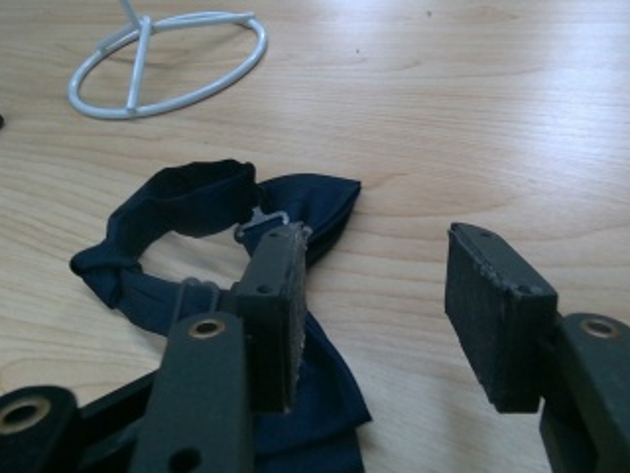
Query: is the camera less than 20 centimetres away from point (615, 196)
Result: Yes.
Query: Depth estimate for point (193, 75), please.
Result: 27.9 centimetres.
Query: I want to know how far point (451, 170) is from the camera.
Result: 18.1 centimetres.
